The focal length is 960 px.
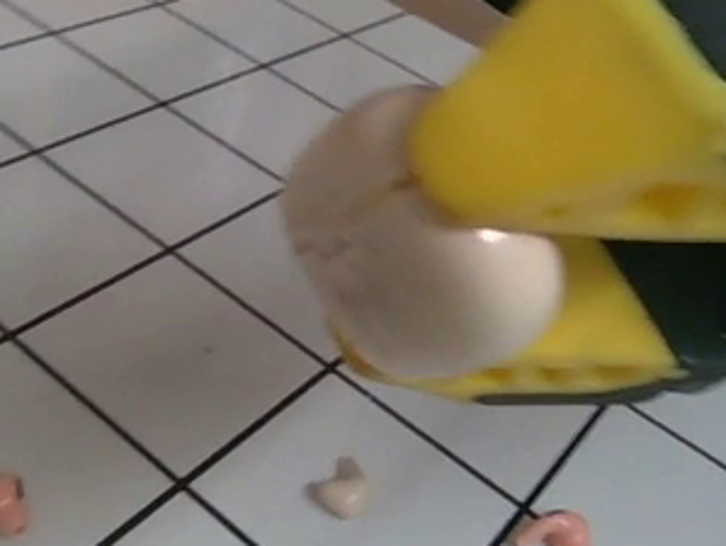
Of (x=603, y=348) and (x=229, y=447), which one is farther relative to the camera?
(x=229, y=447)

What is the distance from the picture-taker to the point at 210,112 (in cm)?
57.8

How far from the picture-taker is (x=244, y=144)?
1.841 feet

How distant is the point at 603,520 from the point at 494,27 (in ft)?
1.675

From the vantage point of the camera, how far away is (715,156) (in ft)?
0.400

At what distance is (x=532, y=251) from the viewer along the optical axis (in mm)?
137

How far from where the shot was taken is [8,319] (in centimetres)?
39.6

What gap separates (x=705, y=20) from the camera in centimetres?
12.7

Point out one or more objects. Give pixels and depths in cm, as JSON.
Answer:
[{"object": "earbuds", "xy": [343, 491], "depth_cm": 37.2}, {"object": "beige charging case", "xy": [426, 248], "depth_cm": 13.6}]

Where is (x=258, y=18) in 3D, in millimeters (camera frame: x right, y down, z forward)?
(-78, -189, 705)

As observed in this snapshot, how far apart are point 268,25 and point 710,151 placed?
0.610m

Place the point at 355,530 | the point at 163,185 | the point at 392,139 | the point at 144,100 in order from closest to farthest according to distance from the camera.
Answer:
the point at 392,139 → the point at 355,530 → the point at 163,185 → the point at 144,100

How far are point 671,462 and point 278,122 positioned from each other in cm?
29.5

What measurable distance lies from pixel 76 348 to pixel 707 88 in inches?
12.75

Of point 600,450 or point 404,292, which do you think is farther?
point 600,450

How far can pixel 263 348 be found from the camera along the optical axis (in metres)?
0.432

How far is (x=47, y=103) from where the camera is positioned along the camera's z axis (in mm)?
535

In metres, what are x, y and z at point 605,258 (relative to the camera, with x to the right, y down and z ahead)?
(0.048, -0.003, 0.202)
